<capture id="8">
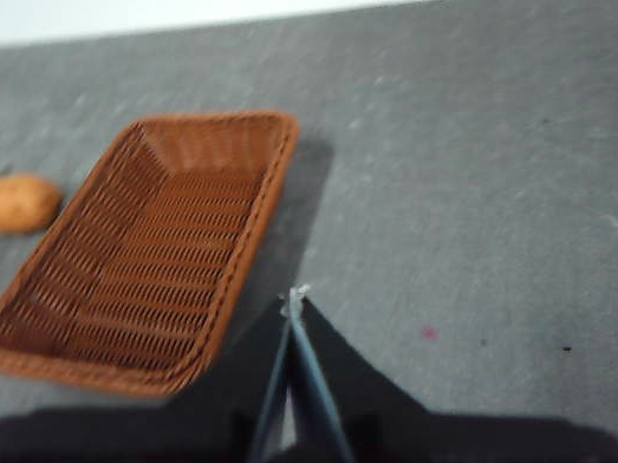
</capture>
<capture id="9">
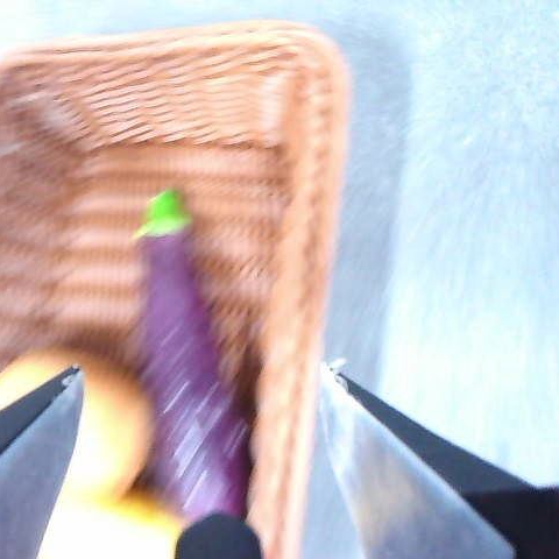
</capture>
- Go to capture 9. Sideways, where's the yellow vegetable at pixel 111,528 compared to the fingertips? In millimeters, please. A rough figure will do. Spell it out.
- Left by ten millimetres
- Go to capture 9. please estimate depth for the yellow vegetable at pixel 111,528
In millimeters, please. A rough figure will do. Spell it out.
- Fifty-three millimetres
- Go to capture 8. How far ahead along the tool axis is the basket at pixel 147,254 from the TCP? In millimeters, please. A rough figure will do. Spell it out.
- Three hundred twenty-four millimetres
